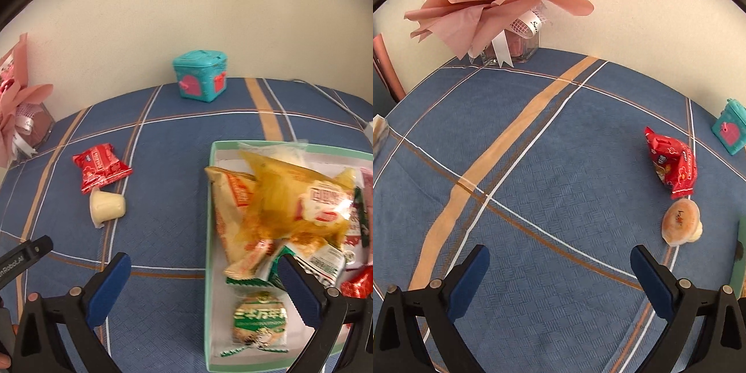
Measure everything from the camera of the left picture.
In this image, the depth of the green box at (210, 201) is roughly 0.156 m.
The camera sees the jelly cup at (107, 206) at a depth of 0.182 m.
The green box at (210, 201) and the jelly cup at (107, 206) sit about 0.112 m from each other.
The red packet at (100, 167) has a depth from the camera of 0.209 m.
The range offset of the spot at pixel (58, 268) beyond the spot at pixel (135, 290) is 0.026 m.
The spot at pixel (327, 116) lies at roughly 0.231 m from the camera.
